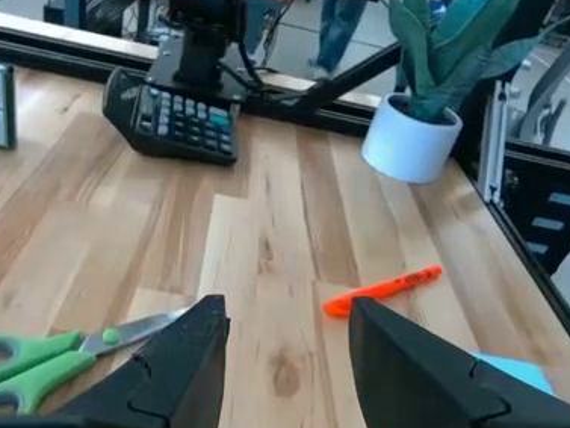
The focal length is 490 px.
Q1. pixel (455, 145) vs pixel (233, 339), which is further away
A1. Pixel (455, 145).

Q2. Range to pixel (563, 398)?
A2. 36.2 cm.

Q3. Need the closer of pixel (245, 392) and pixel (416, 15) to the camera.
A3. Pixel (245, 392).

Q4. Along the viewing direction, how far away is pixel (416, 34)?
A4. 52.5 cm.

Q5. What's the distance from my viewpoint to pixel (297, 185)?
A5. 52.4 cm.

